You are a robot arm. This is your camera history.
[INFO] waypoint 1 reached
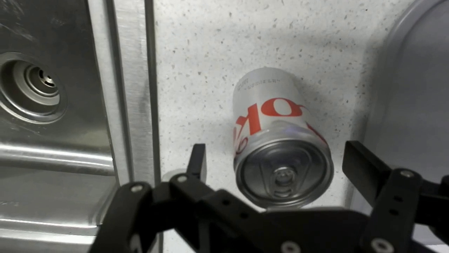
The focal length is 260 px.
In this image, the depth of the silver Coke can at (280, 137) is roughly 131 mm.
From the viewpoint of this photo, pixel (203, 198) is 93 mm away.
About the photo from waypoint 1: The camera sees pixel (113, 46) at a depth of 211 mm.
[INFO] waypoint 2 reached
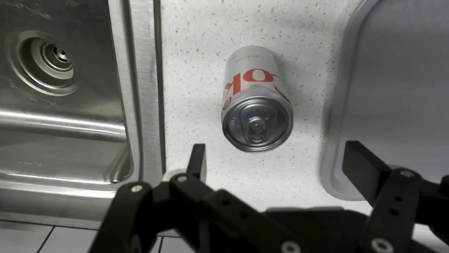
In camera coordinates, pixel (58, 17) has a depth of 382 mm.
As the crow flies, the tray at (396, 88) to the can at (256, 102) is 197 mm.
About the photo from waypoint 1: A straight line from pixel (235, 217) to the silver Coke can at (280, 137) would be 60 mm long.
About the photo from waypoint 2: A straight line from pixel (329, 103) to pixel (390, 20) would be 100 mm long.
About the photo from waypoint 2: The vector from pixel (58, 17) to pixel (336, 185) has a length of 481 mm.
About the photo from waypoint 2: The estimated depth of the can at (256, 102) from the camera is 184 mm.
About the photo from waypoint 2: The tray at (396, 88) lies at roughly 285 mm from the camera.
